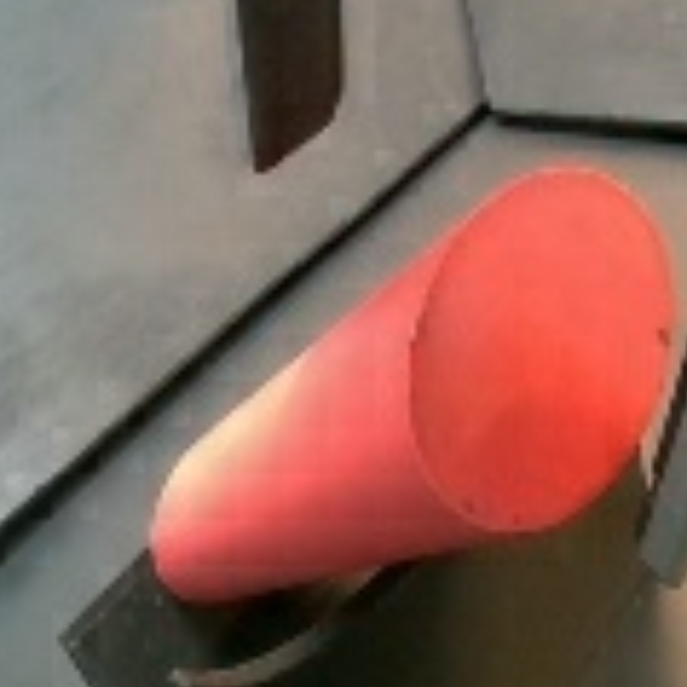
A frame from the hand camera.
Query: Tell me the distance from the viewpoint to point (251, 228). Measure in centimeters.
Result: 43.1 cm
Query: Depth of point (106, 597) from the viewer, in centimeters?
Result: 25.1 cm
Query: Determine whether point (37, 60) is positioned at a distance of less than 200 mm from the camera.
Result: nope
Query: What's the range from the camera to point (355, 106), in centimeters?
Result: 46.9 cm
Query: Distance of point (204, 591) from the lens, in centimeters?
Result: 23.1 cm
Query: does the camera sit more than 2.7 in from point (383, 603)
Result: yep
